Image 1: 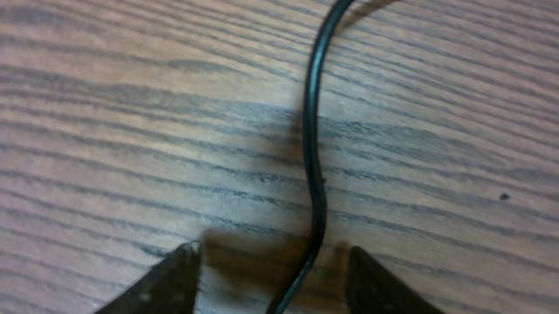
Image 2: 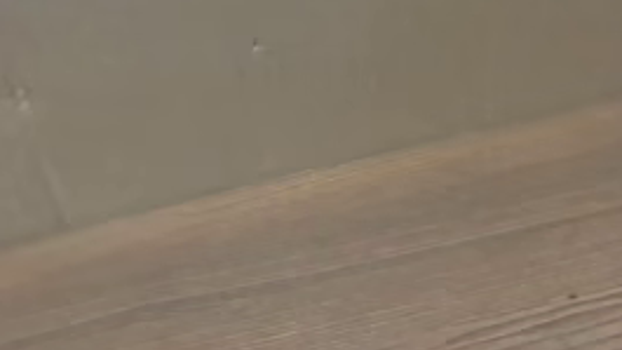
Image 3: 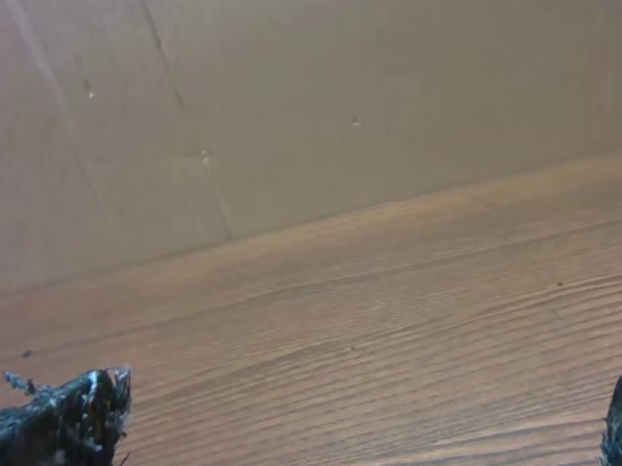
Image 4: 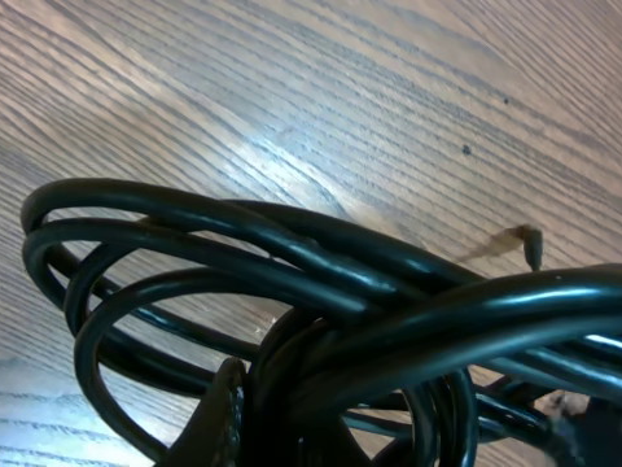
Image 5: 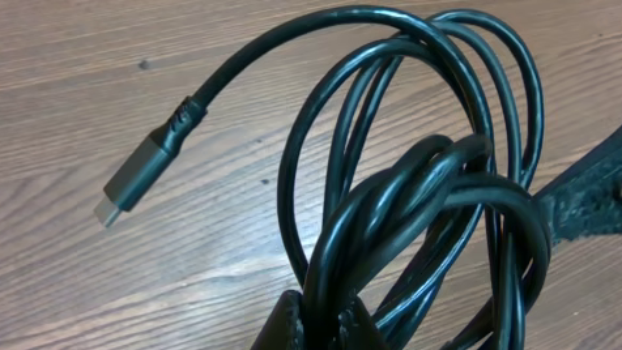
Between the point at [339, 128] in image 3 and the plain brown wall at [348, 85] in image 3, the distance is 5.4 cm.
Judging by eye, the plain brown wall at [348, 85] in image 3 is 57.6 cm from the camera.
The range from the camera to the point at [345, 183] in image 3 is 63.0 cm.
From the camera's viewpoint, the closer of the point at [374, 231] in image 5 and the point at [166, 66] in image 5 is the point at [374, 231] in image 5.
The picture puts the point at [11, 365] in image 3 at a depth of 55.3 cm.
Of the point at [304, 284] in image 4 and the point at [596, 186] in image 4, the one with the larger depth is the point at [596, 186] in image 4.
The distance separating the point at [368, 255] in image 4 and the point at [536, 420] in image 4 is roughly 7.6 cm.
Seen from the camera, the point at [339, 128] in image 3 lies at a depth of 60.0 cm.
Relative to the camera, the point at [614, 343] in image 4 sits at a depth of 8.1 cm.
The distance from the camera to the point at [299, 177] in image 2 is 63.7 cm.
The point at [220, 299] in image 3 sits 54.4 cm from the camera.
